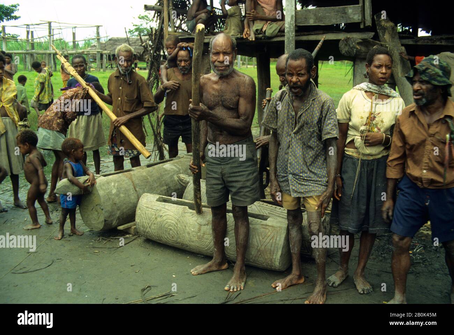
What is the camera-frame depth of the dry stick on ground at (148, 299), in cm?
357.2
